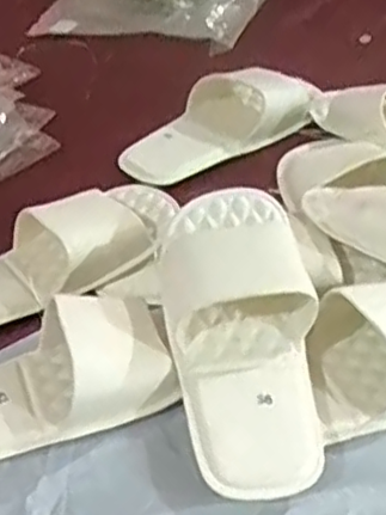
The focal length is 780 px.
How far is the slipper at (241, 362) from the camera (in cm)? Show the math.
Edges: (223, 188), (274, 499)
Actual size across the view: about 21.5 cm
Apparent size = sqrt((274 - 223)^2 + (499 - 188)^2) = 315 px
Distance from the camera = focal length * actual size / apparent size = 780 * 21.5 / 315 = 53.2 cm
